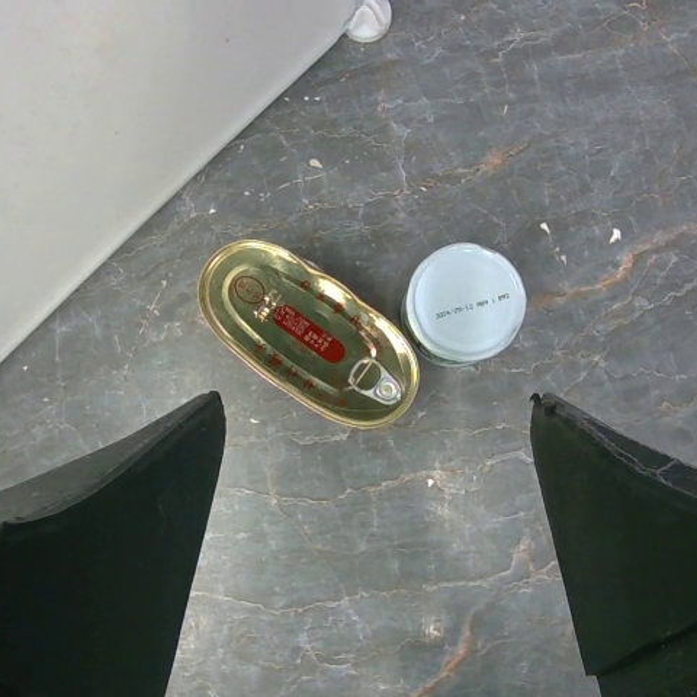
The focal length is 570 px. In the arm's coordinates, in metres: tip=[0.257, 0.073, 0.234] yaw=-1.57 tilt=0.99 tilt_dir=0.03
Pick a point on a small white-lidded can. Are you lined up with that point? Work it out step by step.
Small white-lidded can: at (463, 302)
Spot straight below the gripper: (388, 410)
Offset right in the image ≈ 0.042 m
Offset up in the image ≈ 0.059 m
Image right, in the arm's axes = (cos(yaw), sin(yaw)) = (cos(-1.57), sin(-1.57)) = (0.001, -1.000)
Image up, in the arm's axes = (-sin(yaw), cos(yaw)) = (1.000, 0.001)
Move = offset right * image right + offset up * image up = 0.042 * (0.001, -1.000) + 0.059 * (1.000, 0.001) = (0.059, -0.042) m
Target = tip + move = (0.257, 0.073) + (0.059, -0.042) = (0.316, 0.031) m
Distance to move = sqrt(0.059^2 + (-0.042)^2) = 0.072 m
Lined up (within 0.02 m)? 0.072 >= 0.02, so no
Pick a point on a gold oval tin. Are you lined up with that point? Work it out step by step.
Gold oval tin: at (307, 331)
Spot straight below the gripper: (388, 410)
Offset right in the image ≈ -0.049 m
Offset up in the image ≈ 0.047 m
Image right, in the arm's axes = (cos(yaw), sin(yaw)) = (cos(-1.57), sin(-1.57)) = (0.001, -1.000)
Image up, in the arm's axes = (-sin(yaw), cos(yaw)) = (1.000, 0.001)
Move = offset right * image right + offset up * image up = -0.049 * (0.001, -1.000) + 0.047 * (1.000, 0.001) = (0.047, 0.049) m
Target = tip + move = (0.257, 0.073) + (0.047, 0.049) = (0.304, 0.122) m
Distance to move = sqrt(0.047^2 + 0.049^2) = 0.068 m
Lined up (within 0.02 m)? 0.068 >= 0.02, so no
